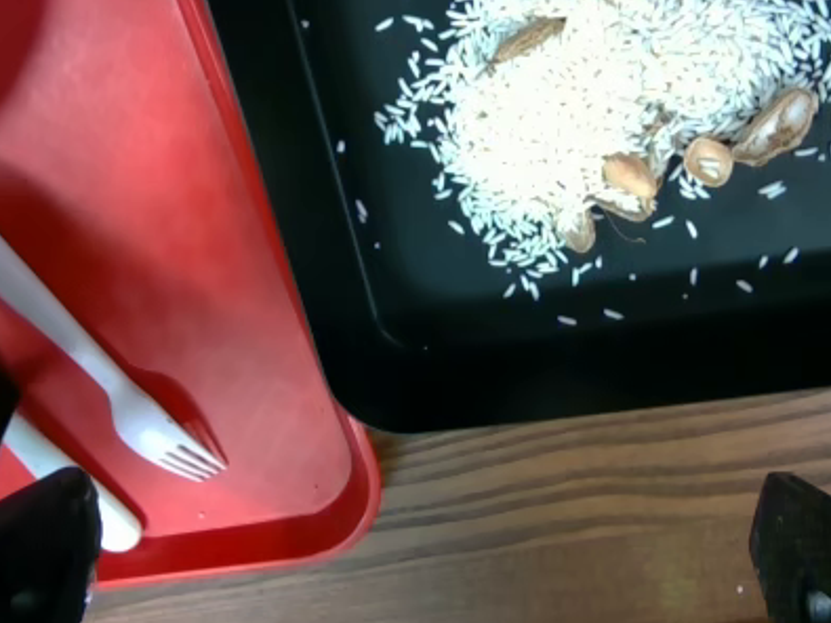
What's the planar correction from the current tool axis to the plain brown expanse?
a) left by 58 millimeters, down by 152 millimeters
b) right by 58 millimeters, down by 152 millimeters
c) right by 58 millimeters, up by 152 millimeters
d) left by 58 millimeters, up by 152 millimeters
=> b)
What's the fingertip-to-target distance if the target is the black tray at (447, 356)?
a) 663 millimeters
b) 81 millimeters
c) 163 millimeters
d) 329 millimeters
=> c)
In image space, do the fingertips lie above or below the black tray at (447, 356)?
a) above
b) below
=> b)
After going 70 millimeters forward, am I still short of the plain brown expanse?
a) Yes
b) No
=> a)
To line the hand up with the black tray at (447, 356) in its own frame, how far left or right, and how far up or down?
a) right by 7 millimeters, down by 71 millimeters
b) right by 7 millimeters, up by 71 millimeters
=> a)
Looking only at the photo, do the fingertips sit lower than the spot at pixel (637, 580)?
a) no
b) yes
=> a)
